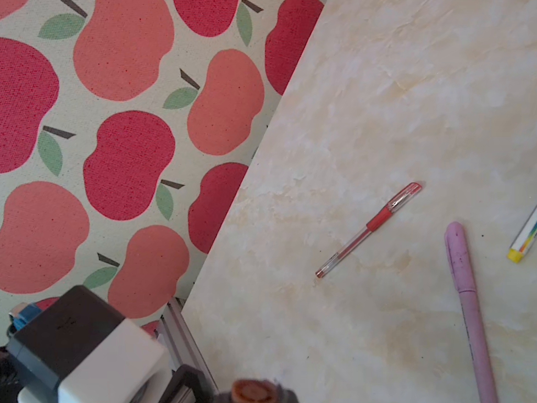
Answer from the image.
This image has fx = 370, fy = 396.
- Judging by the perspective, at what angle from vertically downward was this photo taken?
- 57 deg
